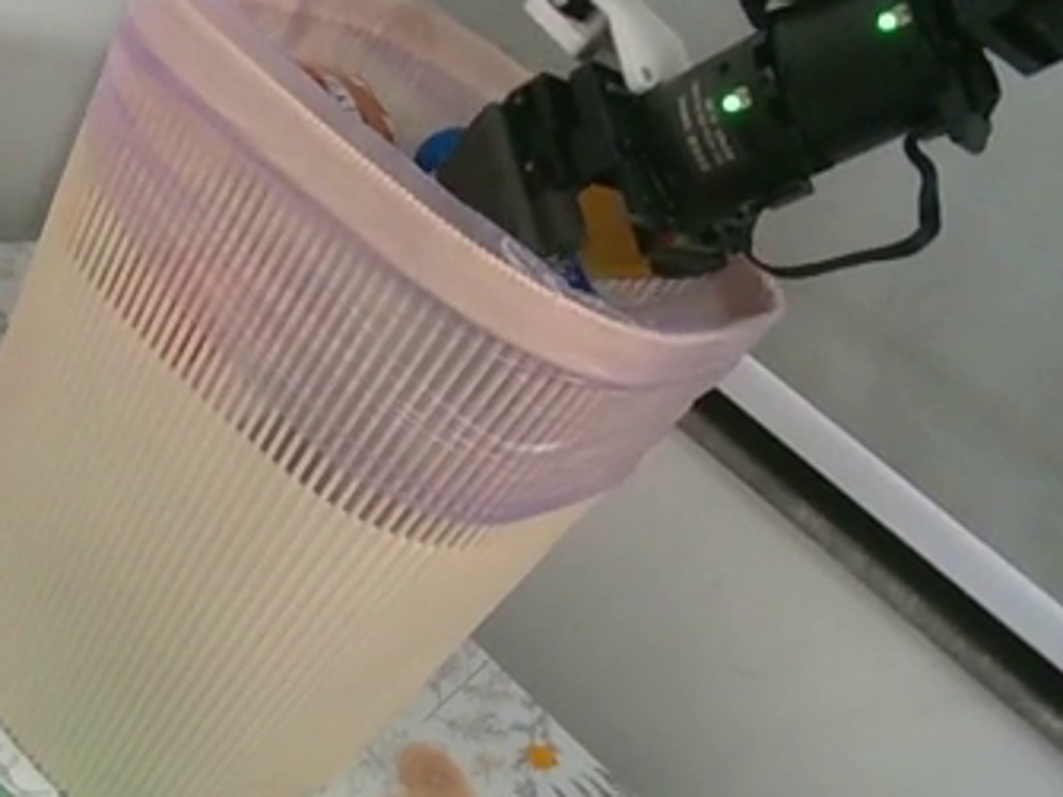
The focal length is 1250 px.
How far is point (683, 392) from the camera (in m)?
0.422
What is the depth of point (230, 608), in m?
0.431
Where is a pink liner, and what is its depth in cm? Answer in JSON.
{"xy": [439, 300], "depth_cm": 35.3}
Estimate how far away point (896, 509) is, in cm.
72.7
